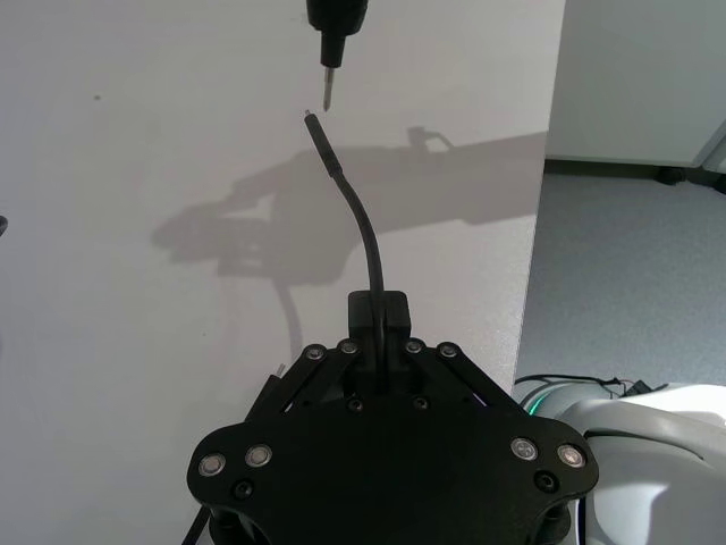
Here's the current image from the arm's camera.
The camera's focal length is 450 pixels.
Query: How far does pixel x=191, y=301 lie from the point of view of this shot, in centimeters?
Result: 24.2 centimeters
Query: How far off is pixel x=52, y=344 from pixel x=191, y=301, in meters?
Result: 0.074 meters
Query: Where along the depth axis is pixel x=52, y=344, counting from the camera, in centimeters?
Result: 23.3 centimeters
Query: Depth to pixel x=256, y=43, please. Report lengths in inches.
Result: 14.3 inches
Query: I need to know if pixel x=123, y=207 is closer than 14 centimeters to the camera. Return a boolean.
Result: false
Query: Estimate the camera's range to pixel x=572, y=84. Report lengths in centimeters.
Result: 114.5 centimeters
